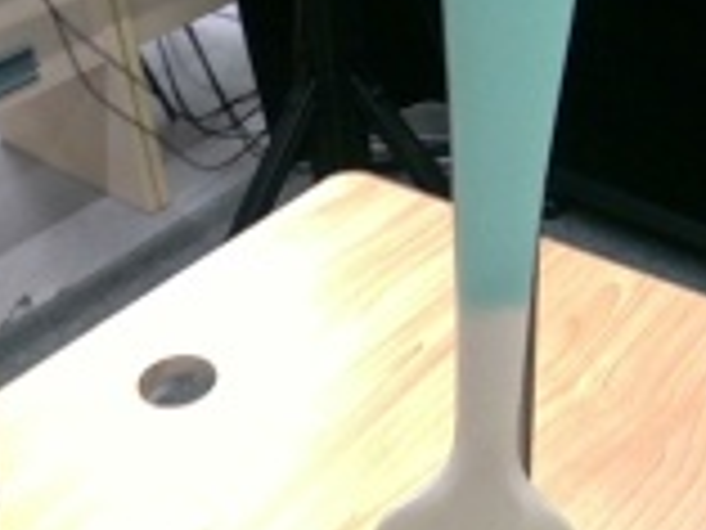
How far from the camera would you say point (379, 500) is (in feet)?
1.64

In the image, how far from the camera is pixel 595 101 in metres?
1.64

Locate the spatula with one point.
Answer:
[496,217]

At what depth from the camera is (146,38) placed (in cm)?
180.6

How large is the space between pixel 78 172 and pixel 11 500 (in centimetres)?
165.7

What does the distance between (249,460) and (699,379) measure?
0.25 m

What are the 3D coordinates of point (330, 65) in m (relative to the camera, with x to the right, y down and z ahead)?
(-0.042, -0.330, 1.638)

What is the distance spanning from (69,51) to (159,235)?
0.38 m

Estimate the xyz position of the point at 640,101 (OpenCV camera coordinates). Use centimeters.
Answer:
(44.4, -25.5, 158.8)

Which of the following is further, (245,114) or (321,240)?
(245,114)

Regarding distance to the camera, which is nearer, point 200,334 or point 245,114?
point 200,334

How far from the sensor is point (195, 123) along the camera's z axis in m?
2.19

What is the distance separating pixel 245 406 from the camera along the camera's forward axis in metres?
0.56

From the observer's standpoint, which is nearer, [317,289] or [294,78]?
[317,289]

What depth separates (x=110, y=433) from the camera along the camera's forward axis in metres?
0.55

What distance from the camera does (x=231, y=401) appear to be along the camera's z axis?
0.57m

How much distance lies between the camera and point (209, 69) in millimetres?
2136

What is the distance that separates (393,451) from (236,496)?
8.8 cm
